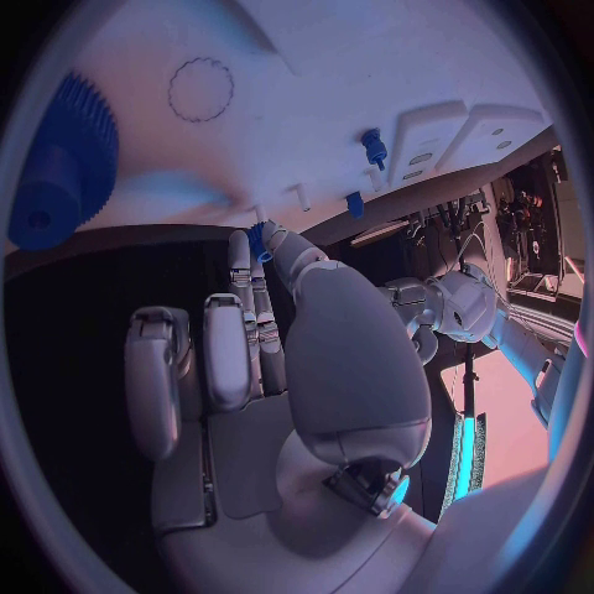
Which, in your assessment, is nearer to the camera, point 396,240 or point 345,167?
point 345,167

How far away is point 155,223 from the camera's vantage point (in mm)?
90

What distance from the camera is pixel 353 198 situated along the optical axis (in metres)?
0.181

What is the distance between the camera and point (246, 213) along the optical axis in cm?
14.6

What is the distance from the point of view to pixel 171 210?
8.8 cm

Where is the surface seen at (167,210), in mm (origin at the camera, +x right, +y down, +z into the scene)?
(-83, -46, 86)

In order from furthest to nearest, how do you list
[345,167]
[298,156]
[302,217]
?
[302,217] > [345,167] > [298,156]

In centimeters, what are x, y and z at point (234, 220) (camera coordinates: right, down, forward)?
(-5.7, -5.9, 15.0)

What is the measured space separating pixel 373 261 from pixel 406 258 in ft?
1.627

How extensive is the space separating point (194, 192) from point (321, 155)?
8.5 centimetres

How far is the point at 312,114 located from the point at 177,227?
0.118 meters

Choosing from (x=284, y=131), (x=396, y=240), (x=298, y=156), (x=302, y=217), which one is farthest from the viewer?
(x=396, y=240)

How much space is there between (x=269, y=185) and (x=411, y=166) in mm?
137

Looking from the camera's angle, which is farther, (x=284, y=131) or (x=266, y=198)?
(x=266, y=198)

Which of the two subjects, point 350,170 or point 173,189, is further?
point 350,170

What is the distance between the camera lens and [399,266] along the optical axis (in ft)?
6.764

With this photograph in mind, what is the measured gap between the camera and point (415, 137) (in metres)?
0.076

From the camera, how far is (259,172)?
0.096 m

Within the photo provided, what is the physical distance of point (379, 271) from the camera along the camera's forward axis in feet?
7.226

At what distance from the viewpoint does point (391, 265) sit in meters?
2.110

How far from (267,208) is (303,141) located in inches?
3.13

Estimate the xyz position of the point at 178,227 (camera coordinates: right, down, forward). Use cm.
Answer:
(-9.3, -4.6, 11.2)

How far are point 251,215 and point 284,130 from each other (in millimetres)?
95
